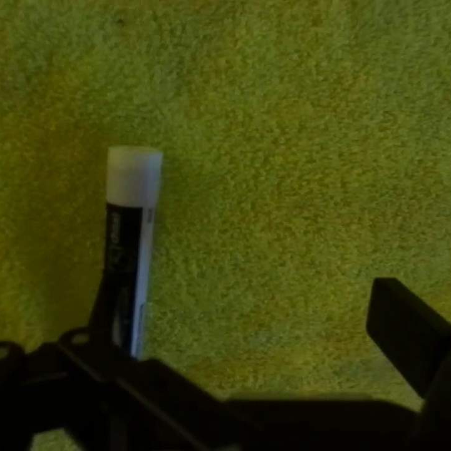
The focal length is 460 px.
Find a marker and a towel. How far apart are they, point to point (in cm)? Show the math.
Marker: at (135, 161), depth ≈ 15.8 cm
Towel: at (347, 118), depth ≈ 17.5 cm
Difference across the image ≈ 8.2 cm
Depth difference = 17.5 - 15.8 = 1.7 cm
Total distance = √(difference across the image² + depth difference²) = √(8.2² + 1.7²) = 8.4 cm
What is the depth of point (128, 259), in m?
0.17
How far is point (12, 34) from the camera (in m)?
0.15
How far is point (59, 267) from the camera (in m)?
0.17
